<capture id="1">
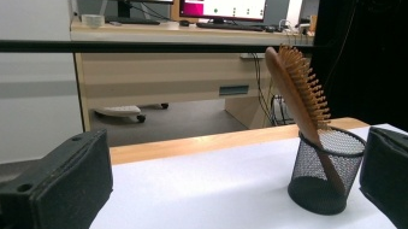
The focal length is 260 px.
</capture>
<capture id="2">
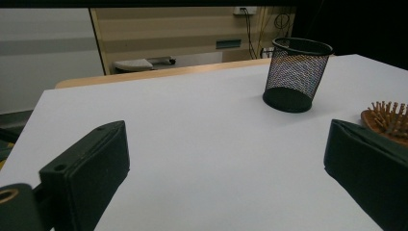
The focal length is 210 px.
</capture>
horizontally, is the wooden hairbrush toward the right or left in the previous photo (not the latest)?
right
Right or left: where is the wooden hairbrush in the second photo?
right
